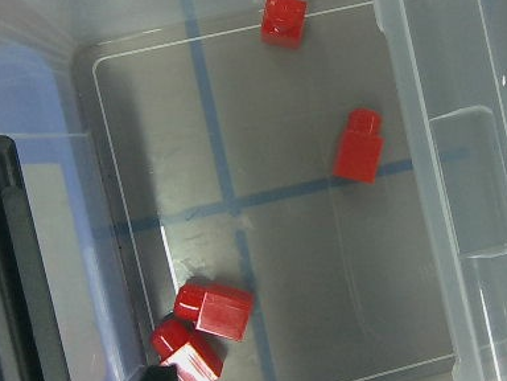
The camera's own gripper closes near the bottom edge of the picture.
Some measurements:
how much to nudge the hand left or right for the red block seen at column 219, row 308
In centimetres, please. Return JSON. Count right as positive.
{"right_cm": -8.6}
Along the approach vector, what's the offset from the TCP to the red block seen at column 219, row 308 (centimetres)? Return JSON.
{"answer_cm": 28.7}
